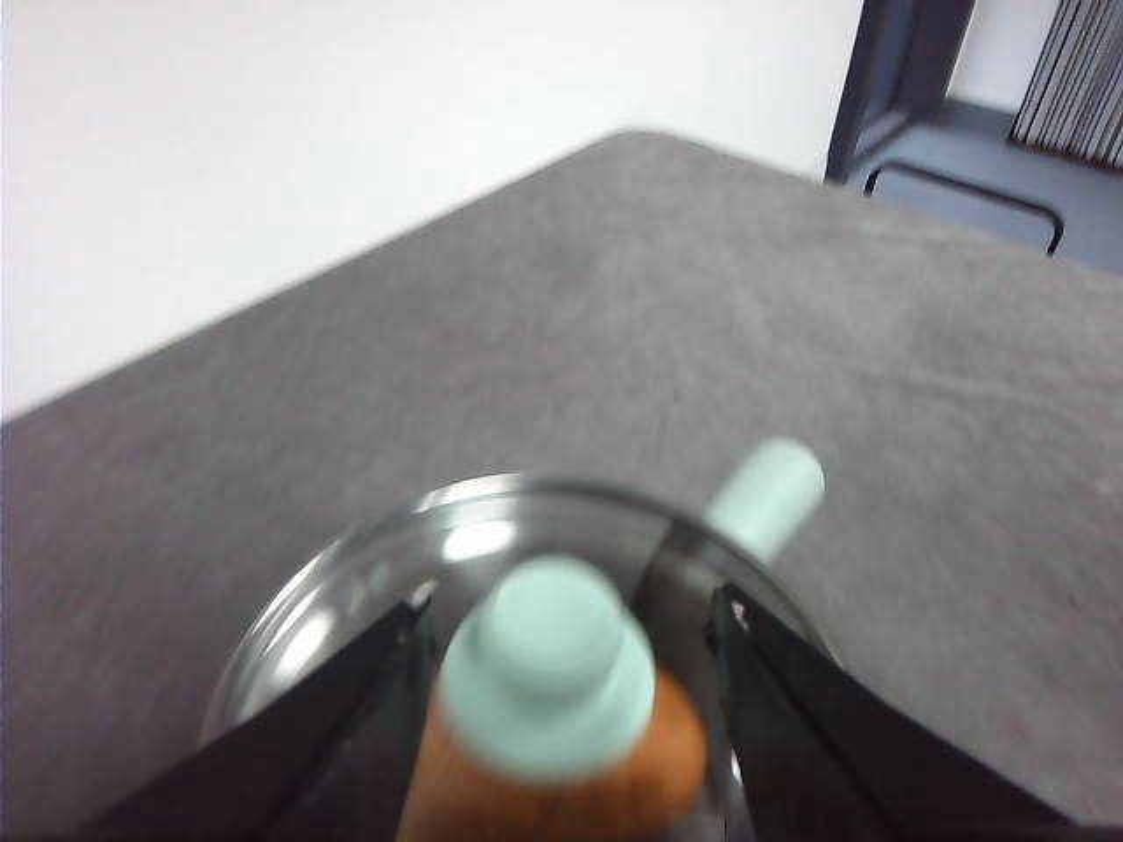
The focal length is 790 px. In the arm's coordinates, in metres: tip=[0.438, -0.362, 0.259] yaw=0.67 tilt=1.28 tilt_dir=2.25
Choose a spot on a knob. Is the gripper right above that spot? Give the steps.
Knob: pixel (546, 676)
Where the gripper would land: (577, 776)
Gap right in the image ≈ -0.006 m
Gap up in the image ≈ 0.010 m
Image right, in the arm's axes = (cos(yaw), sin(yaw)) = (cos(0.67), sin(0.67)) = (0.784, 0.621)
Image up, in the arm's axes = (-sin(yaw), cos(yaw)) = (-0.621, 0.784)
Move = gap right × image right + gap up × image up = -0.006 × (0.784, 0.621) + 0.010 × (-0.621, 0.784) = (-0.011, 0.004) m
Goal = tip + move = (0.438, -0.362) + (-0.011, 0.004) = (0.427, -0.358) m
Distance to move = √((-0.011)² + 0.004²) = 0.012 m
Lined up (within 0.02 m)? 0.012 < 0.02, so yes
